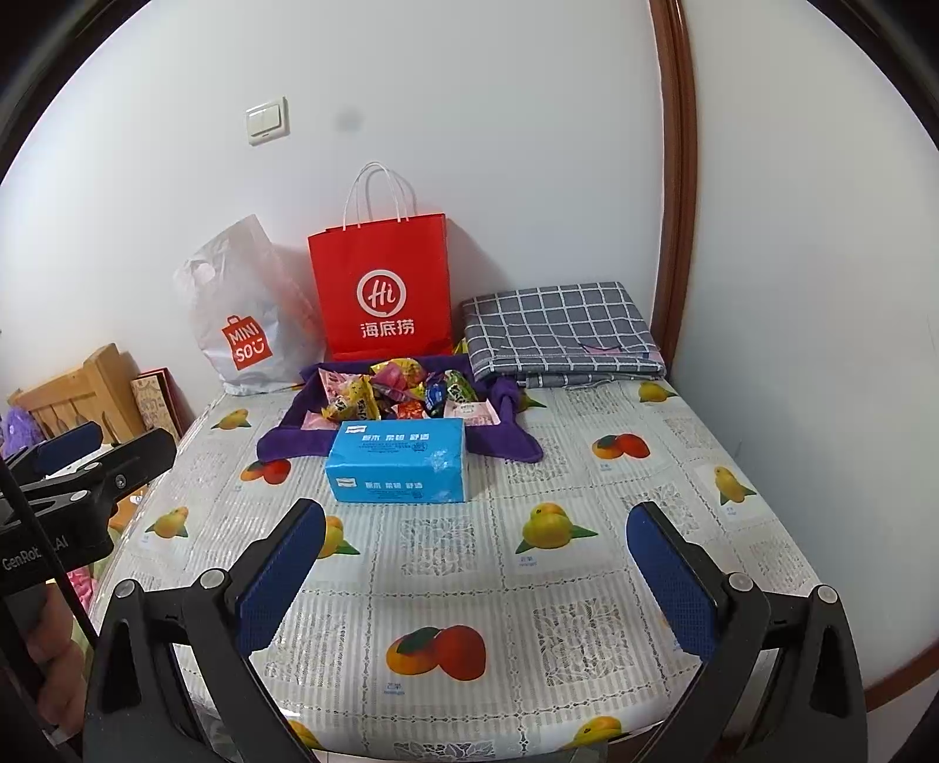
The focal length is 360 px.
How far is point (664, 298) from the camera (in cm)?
70.2
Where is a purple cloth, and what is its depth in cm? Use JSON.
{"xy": [500, 441], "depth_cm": 45.2}
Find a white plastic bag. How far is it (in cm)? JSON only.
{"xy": [256, 327], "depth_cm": 54.2}
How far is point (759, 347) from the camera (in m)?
0.466
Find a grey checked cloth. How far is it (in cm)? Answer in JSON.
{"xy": [575, 335], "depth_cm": 63.9}
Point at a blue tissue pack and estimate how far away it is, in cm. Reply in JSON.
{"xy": [405, 459], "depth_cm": 37.2}
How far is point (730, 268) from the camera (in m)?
0.504
